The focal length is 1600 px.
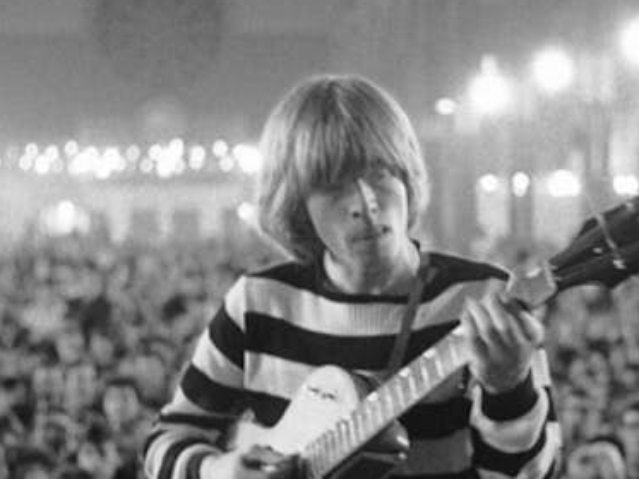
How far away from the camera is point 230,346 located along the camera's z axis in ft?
11.7

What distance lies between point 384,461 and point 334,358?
0.88 ft

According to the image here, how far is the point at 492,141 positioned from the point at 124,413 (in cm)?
2802

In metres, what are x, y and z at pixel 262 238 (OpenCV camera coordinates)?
(-0.13, 0.00, 3.74)

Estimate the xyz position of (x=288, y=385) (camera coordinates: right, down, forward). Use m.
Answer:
(-0.07, 0.32, 3.48)

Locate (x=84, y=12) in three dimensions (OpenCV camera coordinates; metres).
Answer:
(-10.08, -9.75, 69.00)

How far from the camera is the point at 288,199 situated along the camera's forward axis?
11.5 ft

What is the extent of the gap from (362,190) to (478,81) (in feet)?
116

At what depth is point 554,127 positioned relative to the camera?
30.4m

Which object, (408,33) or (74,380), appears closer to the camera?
(74,380)

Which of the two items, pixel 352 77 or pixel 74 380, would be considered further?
pixel 74 380

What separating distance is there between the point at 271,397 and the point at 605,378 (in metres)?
9.05

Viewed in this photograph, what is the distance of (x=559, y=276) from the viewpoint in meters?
2.97

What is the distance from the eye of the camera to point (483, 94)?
122 feet

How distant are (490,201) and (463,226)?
1.37 meters

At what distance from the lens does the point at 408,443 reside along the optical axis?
3235mm

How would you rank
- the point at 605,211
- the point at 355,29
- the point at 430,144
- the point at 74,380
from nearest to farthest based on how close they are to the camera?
the point at 605,211 → the point at 74,380 → the point at 430,144 → the point at 355,29

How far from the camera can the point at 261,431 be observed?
3599 mm

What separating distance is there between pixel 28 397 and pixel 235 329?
10122 mm

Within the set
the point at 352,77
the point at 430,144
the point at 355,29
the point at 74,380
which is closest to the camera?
the point at 352,77

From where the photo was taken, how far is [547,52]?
1174 inches

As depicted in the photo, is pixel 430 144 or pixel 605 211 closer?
pixel 605 211

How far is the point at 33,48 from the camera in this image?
6978 centimetres
